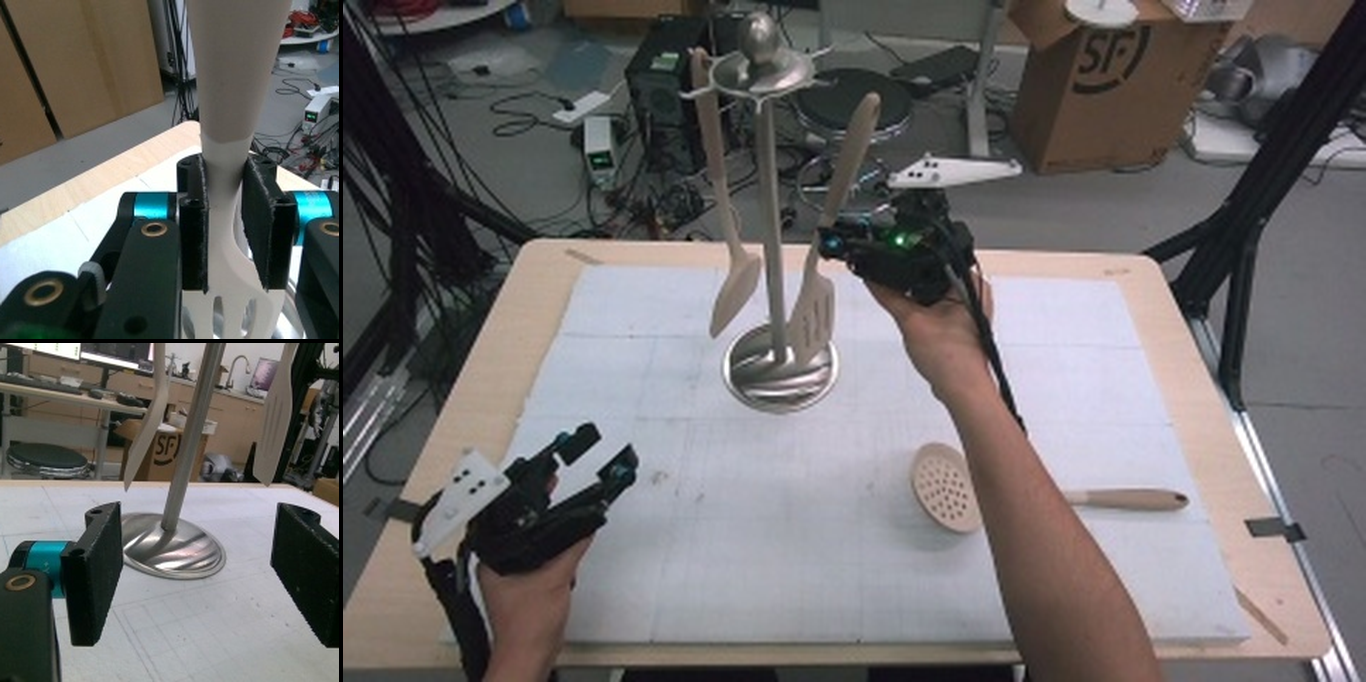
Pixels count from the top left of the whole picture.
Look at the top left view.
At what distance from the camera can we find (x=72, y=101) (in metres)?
1.94

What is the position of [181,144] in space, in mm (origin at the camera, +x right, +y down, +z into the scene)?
(27, -51, 640)

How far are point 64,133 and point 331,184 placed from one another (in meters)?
1.58

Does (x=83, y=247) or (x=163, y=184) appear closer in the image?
(x=83, y=247)

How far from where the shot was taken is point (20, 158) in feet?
6.39

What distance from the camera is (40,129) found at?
6.328 feet

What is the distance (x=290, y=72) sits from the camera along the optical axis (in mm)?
2346

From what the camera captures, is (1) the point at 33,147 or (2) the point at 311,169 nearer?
(2) the point at 311,169

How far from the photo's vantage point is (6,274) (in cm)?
43.5

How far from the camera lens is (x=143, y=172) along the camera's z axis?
0.59 metres

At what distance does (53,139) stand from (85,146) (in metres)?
0.22

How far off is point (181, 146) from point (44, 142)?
157.0 cm

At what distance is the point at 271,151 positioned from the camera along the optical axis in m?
1.62

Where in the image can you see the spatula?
(231,175)

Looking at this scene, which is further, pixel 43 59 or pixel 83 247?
pixel 43 59

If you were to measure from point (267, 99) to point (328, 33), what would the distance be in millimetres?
1128

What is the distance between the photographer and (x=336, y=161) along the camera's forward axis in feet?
4.69

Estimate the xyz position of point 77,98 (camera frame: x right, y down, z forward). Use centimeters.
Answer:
(-56.7, -44.2, 194.5)
